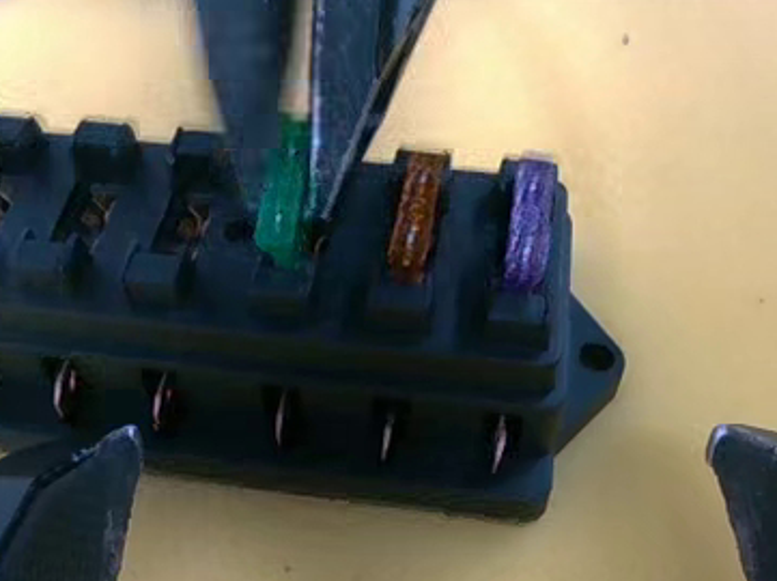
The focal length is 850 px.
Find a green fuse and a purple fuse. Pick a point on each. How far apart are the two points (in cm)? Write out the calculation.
Green fuse: pixel (283, 201), depth ≈ 10.3 cm
Purple fuse: pixel (534, 175), depth ≈ 10.8 cm
Difference across the image ≈ 3.2 cm
Depth difference = 10.8 − 10.3 = 0.5 cm
Distance = √(difference across the image² + depth difference²) = √(3.2² + 0.5²) = 3.2 cm
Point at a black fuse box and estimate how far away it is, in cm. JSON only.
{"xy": [95, 291], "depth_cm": 11.3}
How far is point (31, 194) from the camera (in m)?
0.121
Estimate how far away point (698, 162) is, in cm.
15.5
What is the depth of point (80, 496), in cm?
8.2
